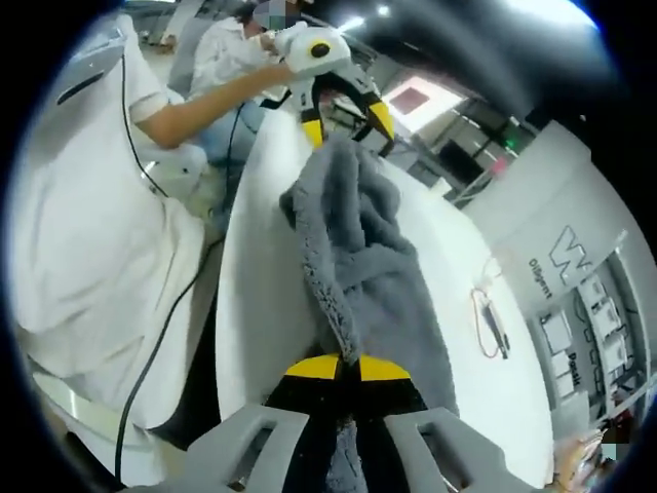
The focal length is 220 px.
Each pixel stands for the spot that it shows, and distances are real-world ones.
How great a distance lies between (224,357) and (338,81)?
1.076ft

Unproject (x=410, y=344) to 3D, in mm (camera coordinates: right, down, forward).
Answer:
(84, 107, 238)

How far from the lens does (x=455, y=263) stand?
0.542 metres

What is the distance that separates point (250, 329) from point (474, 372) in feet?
1.290

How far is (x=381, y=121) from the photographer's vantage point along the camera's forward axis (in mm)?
205

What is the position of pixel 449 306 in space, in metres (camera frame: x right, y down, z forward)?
(0.217, 0.100, 0.387)

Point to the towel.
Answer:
[364, 257]

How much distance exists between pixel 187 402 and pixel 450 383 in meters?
0.338

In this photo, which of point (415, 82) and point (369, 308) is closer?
point (369, 308)

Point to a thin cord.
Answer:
(479,323)

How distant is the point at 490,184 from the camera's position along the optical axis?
214.9 centimetres

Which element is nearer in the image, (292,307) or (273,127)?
(292,307)

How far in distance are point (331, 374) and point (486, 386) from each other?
0.427m

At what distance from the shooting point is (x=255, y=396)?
138 mm

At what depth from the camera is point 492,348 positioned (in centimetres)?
39.6

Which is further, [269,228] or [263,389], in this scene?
[269,228]

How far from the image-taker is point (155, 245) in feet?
0.707

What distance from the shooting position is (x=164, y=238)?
0.232m

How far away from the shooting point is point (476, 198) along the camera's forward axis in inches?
90.92
